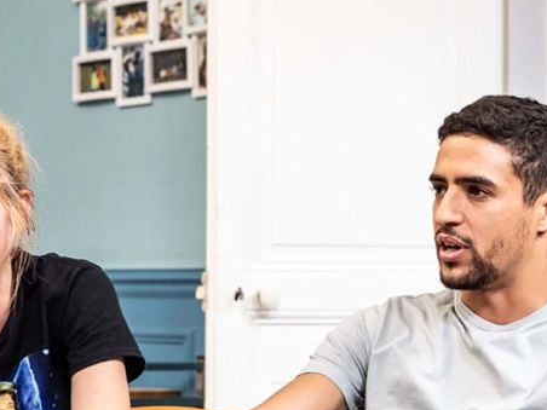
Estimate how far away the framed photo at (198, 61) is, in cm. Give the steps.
Edge pixels: (199, 33), (199, 98)
Physical size ≈ 19.7 cm
Size in pixels = 98 - 33 = 65 px
Focal length ≈ 1330 px
Depth = focal length · physical size / size in pixels = 1330 · 19.7 / 65 = 403.1 cm
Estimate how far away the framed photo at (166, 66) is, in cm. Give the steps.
Edge pixels: (170, 41), (170, 92)
Physical size ≈ 15.9 cm
Size in pixels = 92 - 41 = 51 px
Depth = focal length · physical size / size in pixels = 1330 · 15.9 / 51 = 414.6 cm
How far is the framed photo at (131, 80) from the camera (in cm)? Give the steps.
Edge pixels: (127, 45), (134, 106)
Physical size ≈ 19.5 cm
Size in pixels = √((134 - 127)² + (106 - 45)²) = 61 px
Depth = focal length · physical size / size in pixels = 1330 · 19.5 / 61 = 425.2 cm
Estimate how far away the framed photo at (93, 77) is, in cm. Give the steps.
Edge pixels: (96, 52), (96, 101)
Physical size ≈ 15.9 cm
Size in pixels = 101 - 52 = 49 px
Depth = focal length · physical size / size in pixels = 1330 · 15.9 / 49 = 431.6 cm
